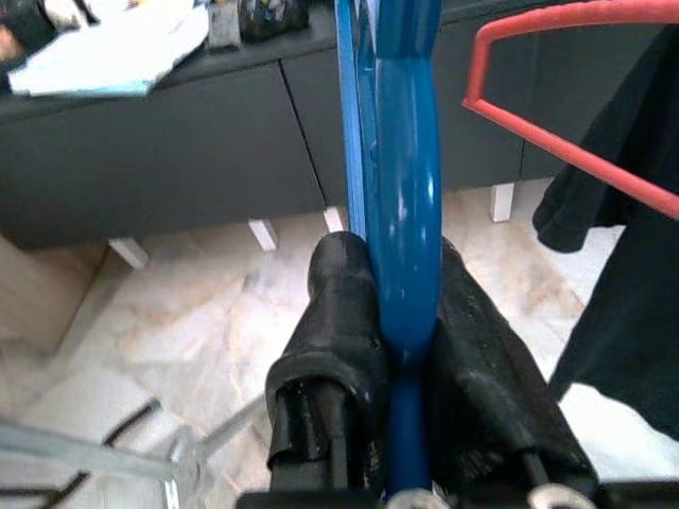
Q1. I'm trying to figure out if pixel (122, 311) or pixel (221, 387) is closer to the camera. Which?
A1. pixel (221, 387)

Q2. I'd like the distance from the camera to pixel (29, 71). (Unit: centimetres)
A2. 74.6

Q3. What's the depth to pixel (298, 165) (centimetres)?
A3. 79.2

